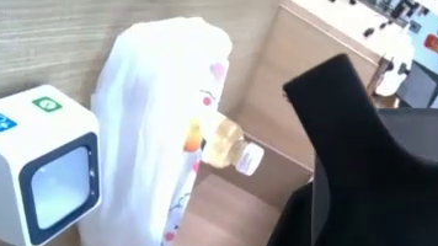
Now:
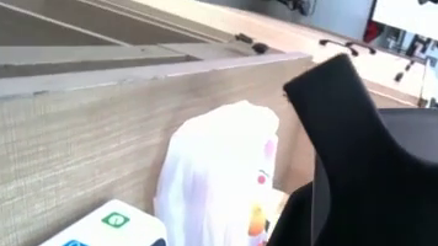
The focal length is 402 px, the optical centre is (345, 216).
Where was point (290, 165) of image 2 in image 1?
[245, 99]
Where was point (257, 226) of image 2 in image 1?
[193, 143]
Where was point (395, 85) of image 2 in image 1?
[363, 40]
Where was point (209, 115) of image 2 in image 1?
[161, 23]
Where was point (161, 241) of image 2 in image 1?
[92, 135]
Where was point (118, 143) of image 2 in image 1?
[59, 28]
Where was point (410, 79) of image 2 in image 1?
[381, 39]
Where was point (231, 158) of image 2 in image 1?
[176, 70]
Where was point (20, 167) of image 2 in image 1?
out of view
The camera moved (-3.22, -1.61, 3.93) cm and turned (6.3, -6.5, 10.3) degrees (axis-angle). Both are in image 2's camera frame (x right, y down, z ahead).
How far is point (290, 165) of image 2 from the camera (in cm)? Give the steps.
Same point in image 1: (245, 99)
Lens distortion: small
Without the rotation = (245, 99) rotated by (-6.3, 6.5, -10.3) degrees = (279, 162)
Disparity in x = 279 - 290 = -11 px
Pixels from centre = 279 - 345 = -66 px
Depth = (focal length × move right - pixels from centre × move ahead) / disparity = (402 × (-3.22) - (-66) × 3.93) / (-11) = (-1294.44 - (-259.38)) / (-11) = -1035.06 / (-11) = 94.1 cm
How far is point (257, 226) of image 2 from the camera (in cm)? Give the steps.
Same point in image 1: (193, 143)
Lens distortion: small
Without the rotation = (193, 143) rotated by (-6.3, 6.5, -10.3) degrees = (238, 212)
Disparity in x = 238 - 257 = -19 px
Pixels from centre = 238 - 345 = -107 px
Depth = (focal length × move right - pixels from centre × move ahead) / disparity = (402 × (-3.22) - (-107) × 3.93) / (-19) = (-1294.44 - (-420.51)) / (-19) = -873.93 / (-19) = 46.0 cm
